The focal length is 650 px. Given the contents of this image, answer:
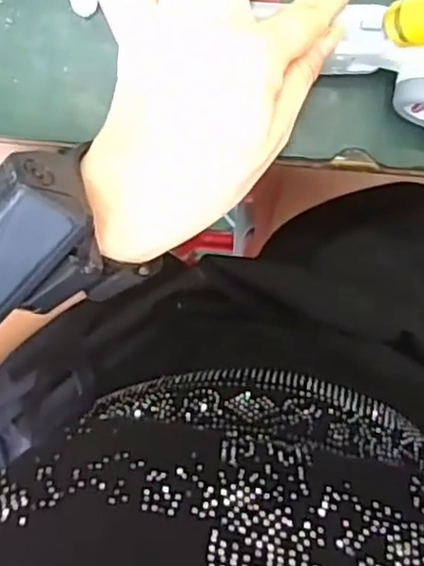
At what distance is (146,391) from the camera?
0.360m

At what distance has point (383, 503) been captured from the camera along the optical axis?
241mm

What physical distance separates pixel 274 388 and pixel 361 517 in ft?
0.381

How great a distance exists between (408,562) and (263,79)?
0.547 feet

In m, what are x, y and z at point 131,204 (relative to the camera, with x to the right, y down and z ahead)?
(-0.031, -0.031, 0.251)

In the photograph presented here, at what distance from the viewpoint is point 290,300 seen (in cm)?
46.6

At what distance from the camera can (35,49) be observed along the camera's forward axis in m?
0.326

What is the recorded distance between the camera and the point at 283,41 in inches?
9.53

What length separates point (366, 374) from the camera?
0.443 m

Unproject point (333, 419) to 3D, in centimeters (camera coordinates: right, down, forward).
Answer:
(5.9, 6.2, 34.1)

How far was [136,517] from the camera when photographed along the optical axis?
0.736 ft

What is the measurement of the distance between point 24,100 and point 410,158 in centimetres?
20.1

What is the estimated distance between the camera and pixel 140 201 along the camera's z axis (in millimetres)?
251

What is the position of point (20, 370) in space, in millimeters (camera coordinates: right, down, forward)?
(-133, 55, 479)

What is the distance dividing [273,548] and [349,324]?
9.65 inches

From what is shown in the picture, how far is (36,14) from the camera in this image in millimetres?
325
